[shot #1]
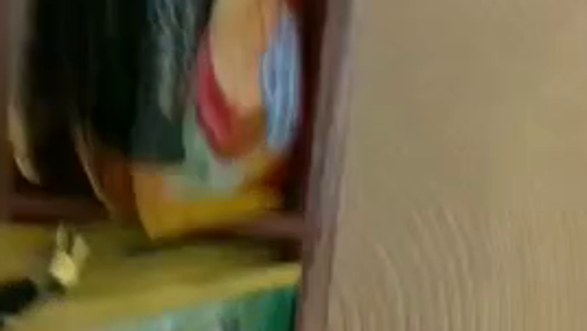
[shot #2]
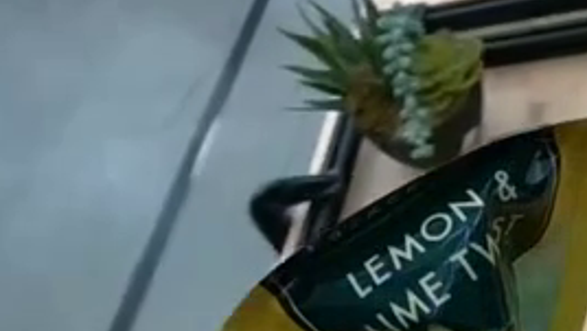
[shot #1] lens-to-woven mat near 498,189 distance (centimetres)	24
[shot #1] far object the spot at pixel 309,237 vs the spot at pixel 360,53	spot at pixel 360,53
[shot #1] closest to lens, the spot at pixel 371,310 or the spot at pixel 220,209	spot at pixel 220,209
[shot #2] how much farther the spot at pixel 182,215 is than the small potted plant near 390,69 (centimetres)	163
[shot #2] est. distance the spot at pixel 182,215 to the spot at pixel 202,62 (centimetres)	72
